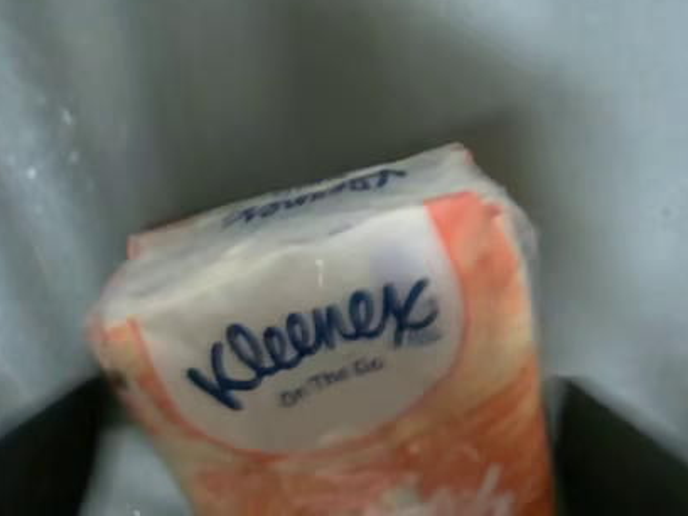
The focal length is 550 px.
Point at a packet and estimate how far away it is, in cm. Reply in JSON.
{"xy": [309, 329], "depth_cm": 6.4}
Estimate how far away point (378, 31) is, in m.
0.080
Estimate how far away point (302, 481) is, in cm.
7.0
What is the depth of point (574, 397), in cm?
8.2
